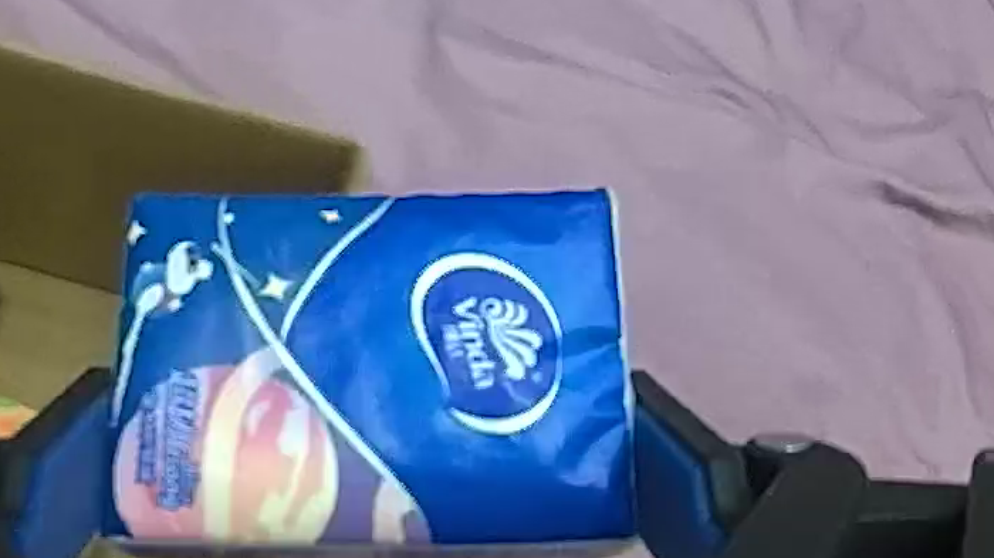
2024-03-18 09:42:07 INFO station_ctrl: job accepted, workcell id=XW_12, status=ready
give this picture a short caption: gripper holding a blue vinda pack by a cardboard box
Looking at this picture, how long is the blue tissue pack at [371, 371], in centimeters? Round it. Tell me briefly. I'd guess 6 cm.
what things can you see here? a blue vinda pack, a cardboard box, gripper jaws and a pinkish purple cloth
What's the depth to the blue tissue pack at [371, 371], in centimeters? Round it. Tell me briefly. The blue tissue pack at [371, 371] sits about 13 cm away.
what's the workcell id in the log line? XW_12
Planning a pinch grasp on the blue tissue pack at [371, 371]: how wide is it, in centimeters? Round it. Tell me briefly. 4 cm
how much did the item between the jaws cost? can't tell from the photo
